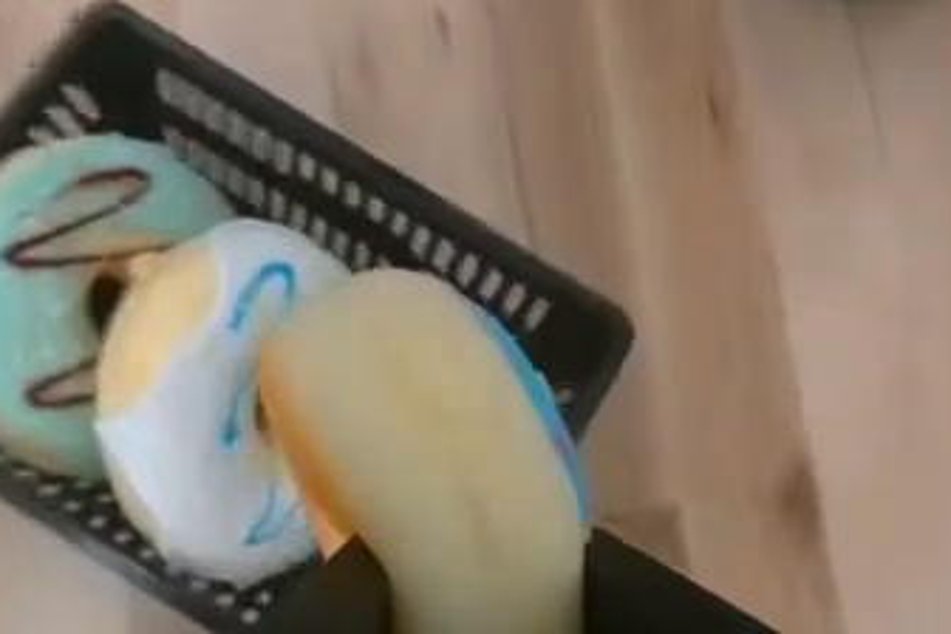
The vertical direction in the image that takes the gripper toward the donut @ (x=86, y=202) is up.
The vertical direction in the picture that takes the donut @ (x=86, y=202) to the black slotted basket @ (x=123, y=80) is up.
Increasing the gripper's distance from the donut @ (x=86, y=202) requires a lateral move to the right.
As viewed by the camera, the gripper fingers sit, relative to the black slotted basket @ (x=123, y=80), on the right.
